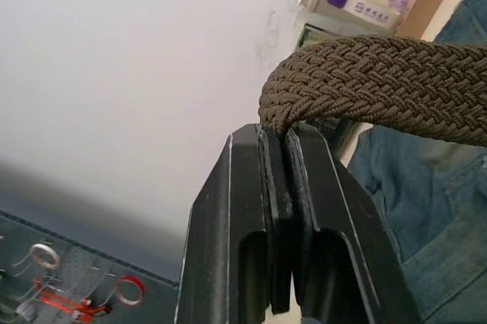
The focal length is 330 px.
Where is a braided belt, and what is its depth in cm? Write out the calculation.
Location: (408, 89)
Edge pixels: (392, 128), (398, 37)
Span in pixels = sqrt((398 - 392)^2 + (128 - 37)^2) = 91 px
True span ≈ 2.5 cm
Distance = focal length * true span / span in pixels = 330 * 2.5 / 91 = 9.1 cm
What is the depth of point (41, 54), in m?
0.781
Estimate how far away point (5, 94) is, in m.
0.836
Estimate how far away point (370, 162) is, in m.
0.468
